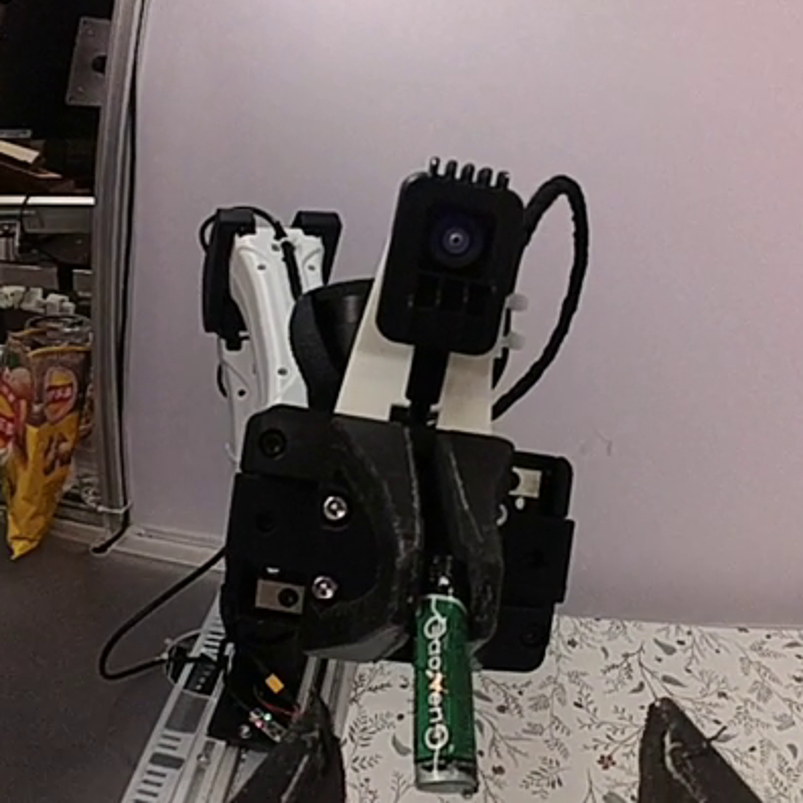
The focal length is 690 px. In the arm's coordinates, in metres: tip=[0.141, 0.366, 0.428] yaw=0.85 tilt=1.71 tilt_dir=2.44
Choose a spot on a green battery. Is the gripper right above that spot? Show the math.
Green battery: at (441, 688)
Spot straight below the gripper: (480, 765)
Error right in the image ~ -0.008 m
Error up in the image ~ 0.012 m
Image right, in the arm's axes = (cos(yaw), sin(yaw)) = (cos(0.85), sin(0.85)) = (0.660, 0.751)
Image up, in the arm's axes = (-sin(yaw), cos(yaw)) = (-0.751, 0.660)
Move = error right * image right + error up * image up = -0.008 * (0.660, 0.751) + 0.012 * (-0.751, 0.660) = (-0.014, 0.002) m
Target = tip + move = (0.141, 0.366) + (-0.014, 0.002) = (0.127, 0.368) m
Distance to move = sqrt((-0.014)**2 + 0.002**2) = 0.014 m
Lined up (within 0.02 m)? 0.014 < 0.02, so yes
